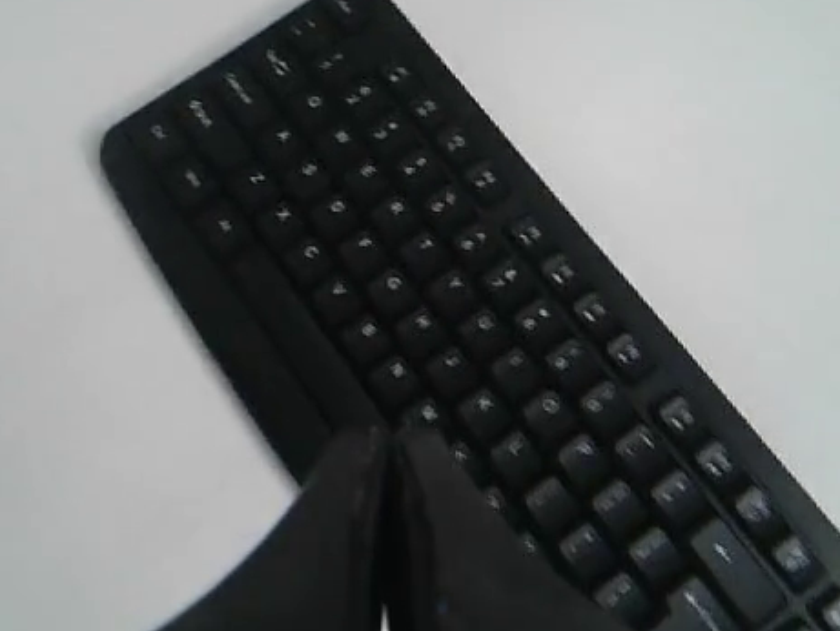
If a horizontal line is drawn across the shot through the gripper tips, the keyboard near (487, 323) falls above it.
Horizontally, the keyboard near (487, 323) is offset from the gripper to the right.
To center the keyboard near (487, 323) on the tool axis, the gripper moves 4.3 cm right and 5.6 cm down.
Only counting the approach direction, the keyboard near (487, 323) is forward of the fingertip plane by 20.8 cm.
